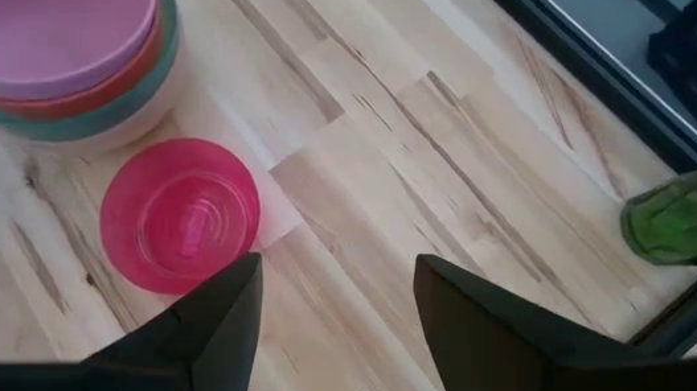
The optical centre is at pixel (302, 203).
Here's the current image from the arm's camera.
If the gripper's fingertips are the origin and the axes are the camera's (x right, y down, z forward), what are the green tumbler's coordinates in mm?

(250, -9, 187)

